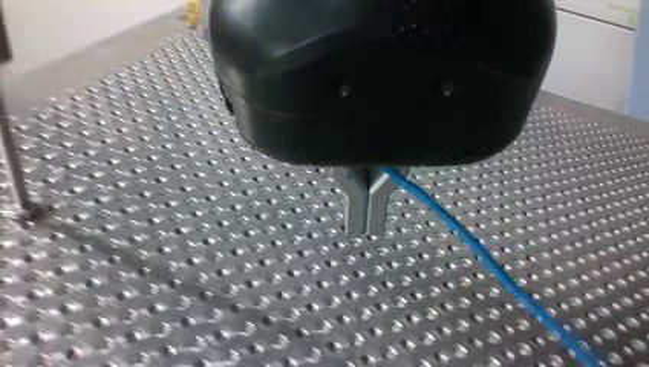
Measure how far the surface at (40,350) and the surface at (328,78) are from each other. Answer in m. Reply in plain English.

Estimated: 0.229 meters.

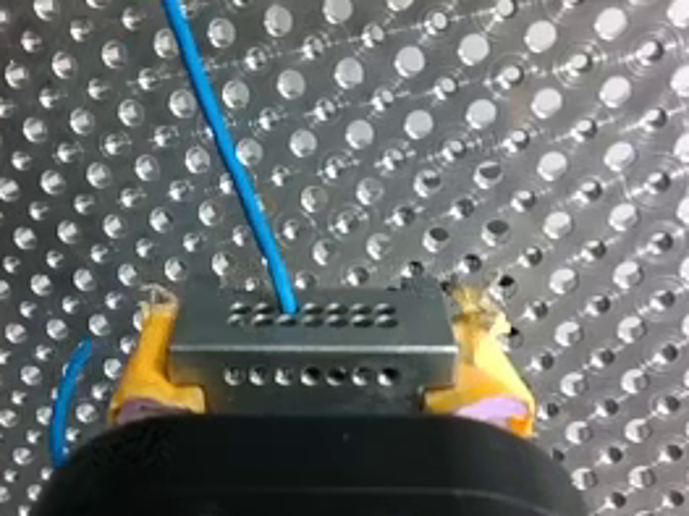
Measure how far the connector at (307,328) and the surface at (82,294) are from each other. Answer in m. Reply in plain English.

Estimated: 0.216 meters.

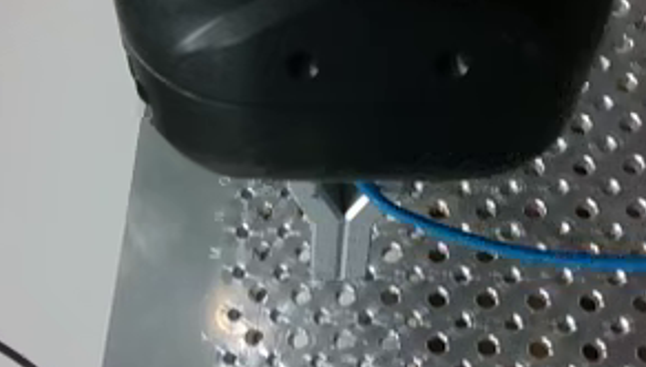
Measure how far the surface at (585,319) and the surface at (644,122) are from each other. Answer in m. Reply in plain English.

Estimated: 0.091 meters.

